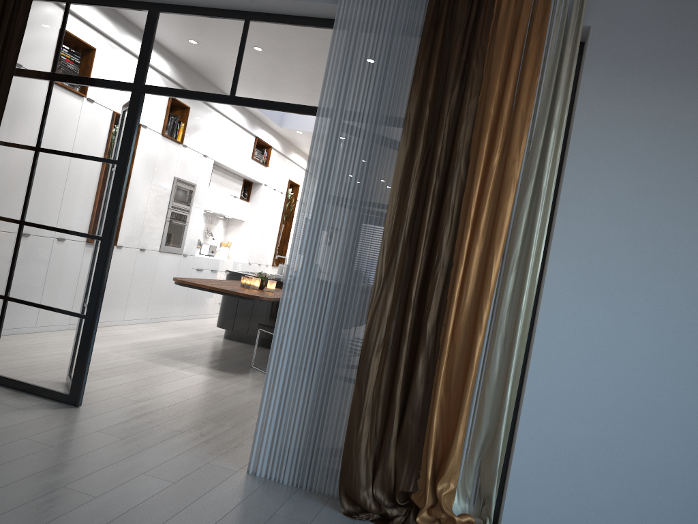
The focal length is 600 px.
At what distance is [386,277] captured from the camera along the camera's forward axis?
3.12 m

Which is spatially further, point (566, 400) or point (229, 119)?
point (229, 119)

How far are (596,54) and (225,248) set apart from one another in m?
8.41

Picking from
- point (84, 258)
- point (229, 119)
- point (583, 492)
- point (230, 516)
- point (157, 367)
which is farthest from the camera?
point (229, 119)

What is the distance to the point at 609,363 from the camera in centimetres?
302

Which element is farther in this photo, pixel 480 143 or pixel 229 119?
pixel 229 119

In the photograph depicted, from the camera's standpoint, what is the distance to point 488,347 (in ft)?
10.2

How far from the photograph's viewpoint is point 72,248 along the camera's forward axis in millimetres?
4025

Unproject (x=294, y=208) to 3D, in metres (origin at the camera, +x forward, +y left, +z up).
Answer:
(12.63, 1.15, 0.79)

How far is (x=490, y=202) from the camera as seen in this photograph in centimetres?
313

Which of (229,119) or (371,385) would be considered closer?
(371,385)

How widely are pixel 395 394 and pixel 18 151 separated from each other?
3.10 meters

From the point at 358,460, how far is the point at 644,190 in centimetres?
198

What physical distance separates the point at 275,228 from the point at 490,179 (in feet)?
29.3

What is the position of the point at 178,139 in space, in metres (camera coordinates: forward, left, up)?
(7.88, 2.23, 1.39)

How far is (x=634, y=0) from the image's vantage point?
3.13 meters

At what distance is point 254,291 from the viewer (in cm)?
620

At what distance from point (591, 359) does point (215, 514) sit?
196 cm

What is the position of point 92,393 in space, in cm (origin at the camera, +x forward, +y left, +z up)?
(429, 182, -104)

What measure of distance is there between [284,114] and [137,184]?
12.5 ft

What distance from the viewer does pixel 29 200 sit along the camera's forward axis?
4.13 metres

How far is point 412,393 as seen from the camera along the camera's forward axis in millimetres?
3094

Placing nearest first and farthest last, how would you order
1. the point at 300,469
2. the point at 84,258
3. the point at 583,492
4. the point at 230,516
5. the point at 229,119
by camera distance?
the point at 230,516 < the point at 583,492 < the point at 300,469 < the point at 84,258 < the point at 229,119
